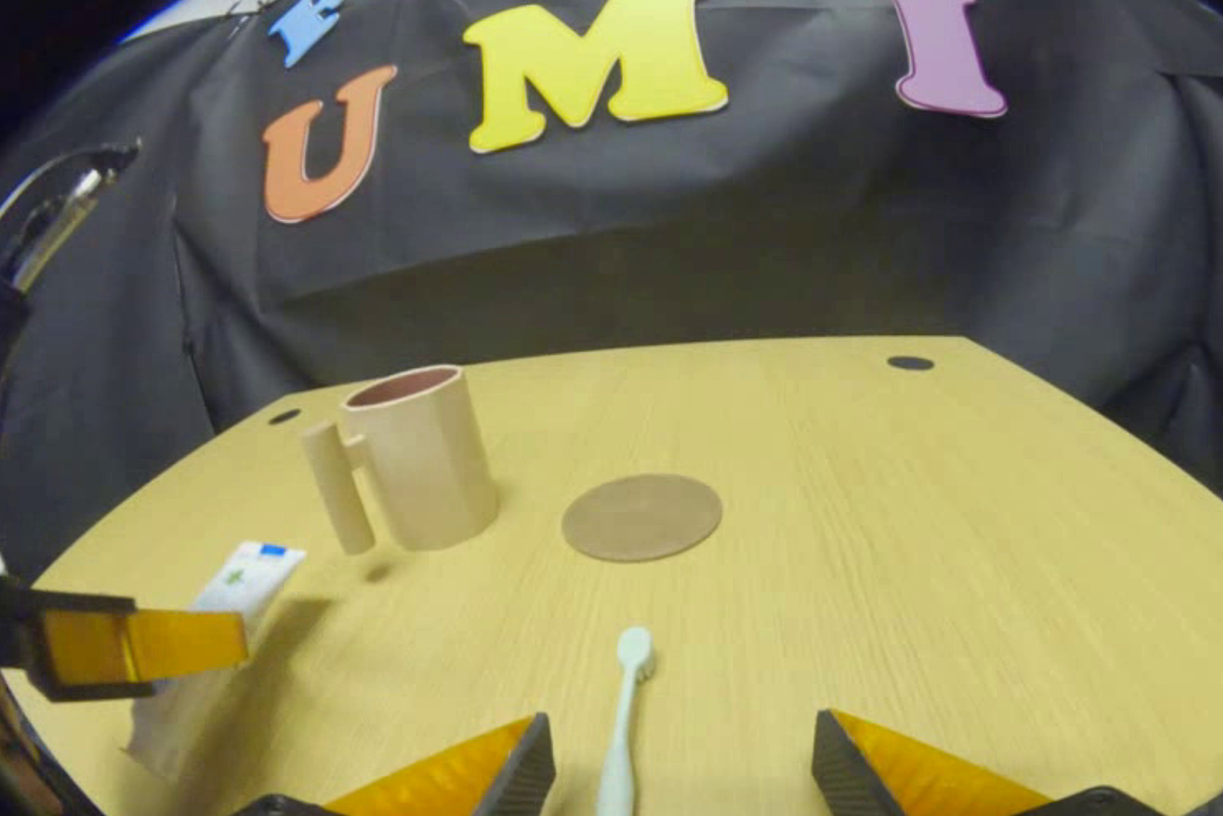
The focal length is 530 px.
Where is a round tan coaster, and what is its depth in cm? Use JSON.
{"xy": [639, 519], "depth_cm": 29.1}
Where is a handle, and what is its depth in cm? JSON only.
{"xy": [339, 453], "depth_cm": 21.7}
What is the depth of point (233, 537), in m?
0.309
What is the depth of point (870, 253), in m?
0.545
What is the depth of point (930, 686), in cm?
16.8
